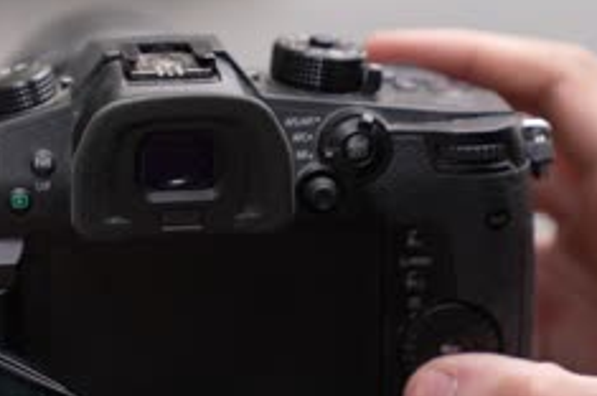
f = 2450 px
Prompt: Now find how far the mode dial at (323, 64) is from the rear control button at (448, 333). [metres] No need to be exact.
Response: roughly 0.07 meters

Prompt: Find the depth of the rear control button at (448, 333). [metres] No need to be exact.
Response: roughly 0.56 meters

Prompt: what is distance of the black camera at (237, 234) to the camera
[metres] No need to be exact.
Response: roughly 0.55 meters

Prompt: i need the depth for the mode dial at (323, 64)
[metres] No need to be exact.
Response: roughly 0.55 meters

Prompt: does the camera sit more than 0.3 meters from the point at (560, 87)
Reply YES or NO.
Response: YES

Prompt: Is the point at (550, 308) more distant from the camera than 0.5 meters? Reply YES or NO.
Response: YES

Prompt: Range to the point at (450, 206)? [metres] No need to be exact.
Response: roughly 0.56 meters

